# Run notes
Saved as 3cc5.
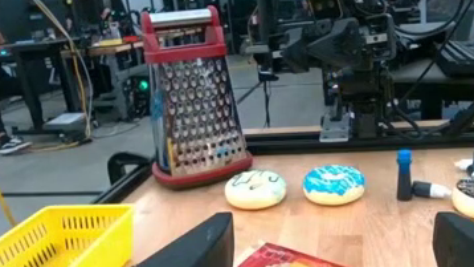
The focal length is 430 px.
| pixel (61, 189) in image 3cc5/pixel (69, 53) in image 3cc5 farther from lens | pixel (69, 53) in image 3cc5 |
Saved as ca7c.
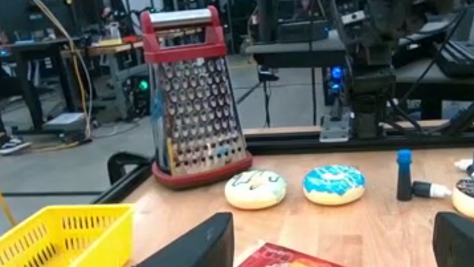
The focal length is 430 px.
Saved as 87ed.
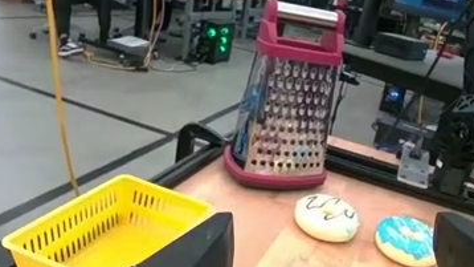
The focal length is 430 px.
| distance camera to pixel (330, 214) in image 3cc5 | 51.2 centimeters |
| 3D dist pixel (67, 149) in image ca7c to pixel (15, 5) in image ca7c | 129.0 centimeters |
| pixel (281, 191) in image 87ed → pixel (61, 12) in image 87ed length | 419.2 centimeters |
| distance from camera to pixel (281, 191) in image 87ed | 61.2 centimeters |
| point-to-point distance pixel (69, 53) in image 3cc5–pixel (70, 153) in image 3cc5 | 94.8 centimeters |
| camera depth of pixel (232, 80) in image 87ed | 431.3 centimeters |
